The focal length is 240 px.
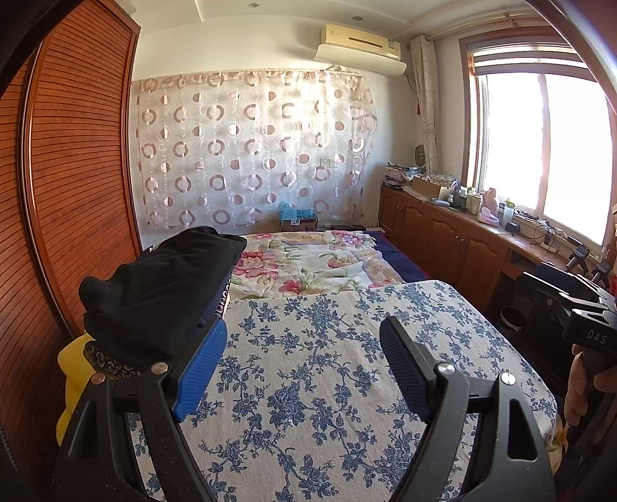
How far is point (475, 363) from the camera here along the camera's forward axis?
0.941 feet

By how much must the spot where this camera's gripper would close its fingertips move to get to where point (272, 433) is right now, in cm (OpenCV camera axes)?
(-3.5, 16.2, 8.7)

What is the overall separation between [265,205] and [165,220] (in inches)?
35.98

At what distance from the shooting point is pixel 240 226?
2.028m

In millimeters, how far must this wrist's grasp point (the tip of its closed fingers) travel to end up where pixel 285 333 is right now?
257

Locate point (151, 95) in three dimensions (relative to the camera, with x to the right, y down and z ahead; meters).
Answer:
(-1.282, -1.392, 1.353)

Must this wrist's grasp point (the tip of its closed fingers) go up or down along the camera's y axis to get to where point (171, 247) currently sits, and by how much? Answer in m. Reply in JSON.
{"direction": "up", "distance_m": 0.056}

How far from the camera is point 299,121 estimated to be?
5.788 feet

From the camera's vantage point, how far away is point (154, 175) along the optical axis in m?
1.663

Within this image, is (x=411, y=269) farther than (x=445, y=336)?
Yes

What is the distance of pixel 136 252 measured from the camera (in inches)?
40.72

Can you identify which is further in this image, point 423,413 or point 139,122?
point 139,122

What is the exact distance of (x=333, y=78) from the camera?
5.369ft

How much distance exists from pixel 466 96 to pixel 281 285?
2060mm

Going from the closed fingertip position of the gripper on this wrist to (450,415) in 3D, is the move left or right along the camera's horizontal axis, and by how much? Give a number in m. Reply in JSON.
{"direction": "right", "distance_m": 0.044}

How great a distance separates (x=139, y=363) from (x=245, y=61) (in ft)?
7.143

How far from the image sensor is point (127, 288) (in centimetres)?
24.0

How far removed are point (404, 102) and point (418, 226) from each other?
4.258 feet

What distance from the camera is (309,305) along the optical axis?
43.8cm

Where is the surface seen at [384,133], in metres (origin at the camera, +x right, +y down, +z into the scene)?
(0.775, -1.198, 1.936)

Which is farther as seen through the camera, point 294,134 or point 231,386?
point 294,134

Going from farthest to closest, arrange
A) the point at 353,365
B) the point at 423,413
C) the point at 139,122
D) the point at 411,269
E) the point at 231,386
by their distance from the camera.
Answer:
the point at 139,122 > the point at 411,269 > the point at 353,365 > the point at 231,386 > the point at 423,413

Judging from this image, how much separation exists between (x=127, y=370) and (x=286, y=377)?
208 mm

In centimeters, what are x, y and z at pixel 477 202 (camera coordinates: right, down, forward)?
(125.5, -41.2, 134.4)

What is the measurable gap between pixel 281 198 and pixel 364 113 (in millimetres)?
1101

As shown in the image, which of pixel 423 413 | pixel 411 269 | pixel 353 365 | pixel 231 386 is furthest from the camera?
pixel 411 269

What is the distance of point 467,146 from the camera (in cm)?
143.1
